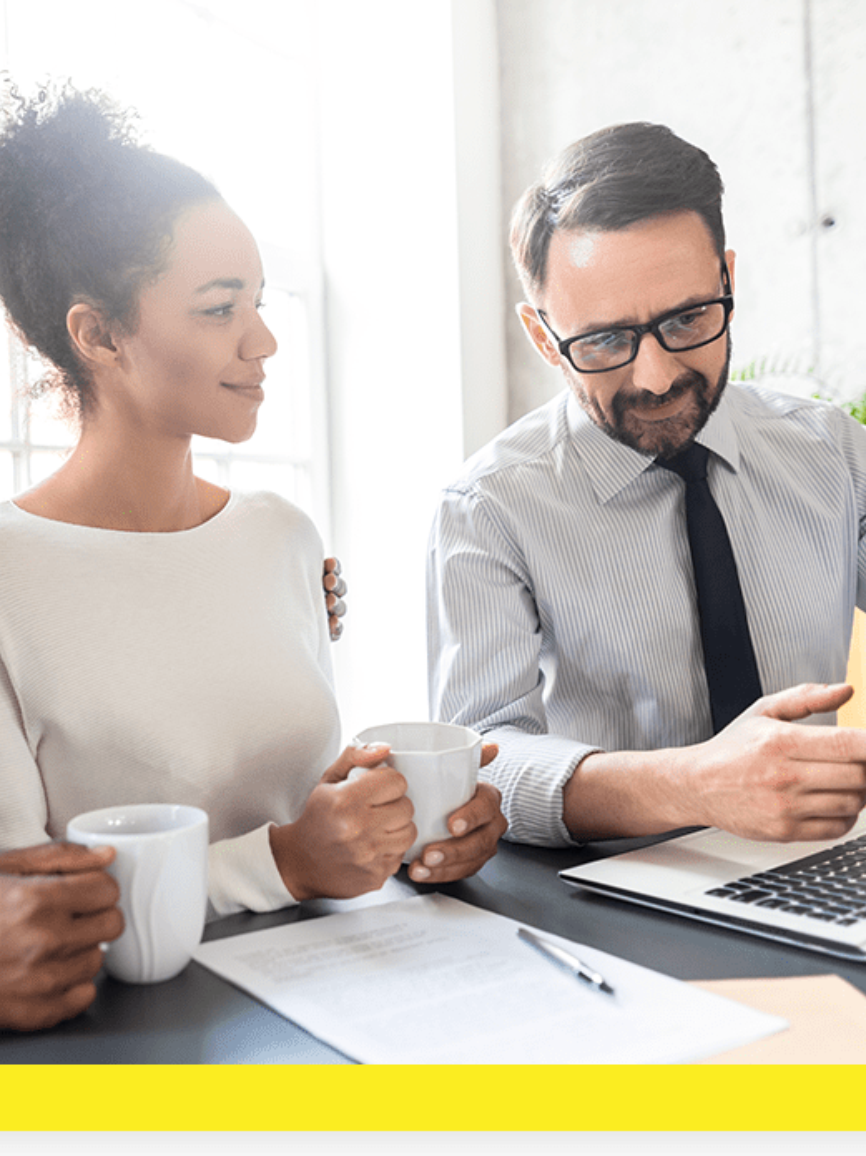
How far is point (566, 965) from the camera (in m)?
0.59
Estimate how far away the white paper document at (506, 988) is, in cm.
55.7
